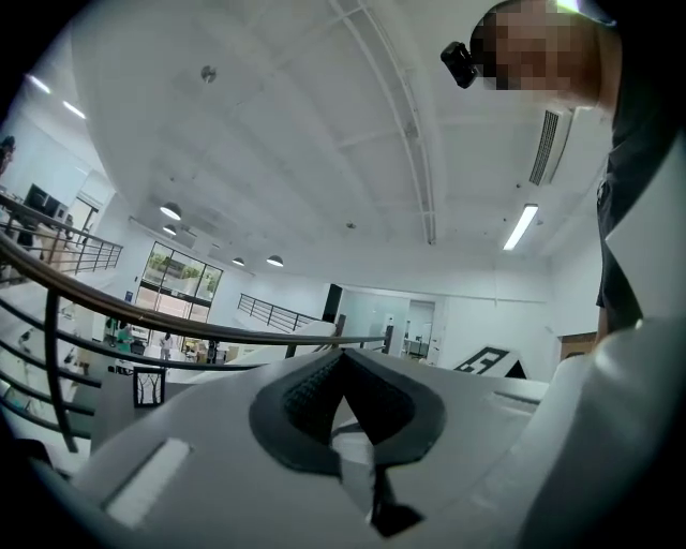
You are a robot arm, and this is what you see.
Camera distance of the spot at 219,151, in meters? roughly 2.369 m
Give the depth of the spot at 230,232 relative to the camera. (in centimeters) roughly 529.7 cm
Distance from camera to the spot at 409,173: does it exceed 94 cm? yes
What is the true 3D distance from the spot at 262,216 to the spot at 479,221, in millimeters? roughly 5375 mm
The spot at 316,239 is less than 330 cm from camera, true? no
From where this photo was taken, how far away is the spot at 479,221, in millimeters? roughly 2601 mm
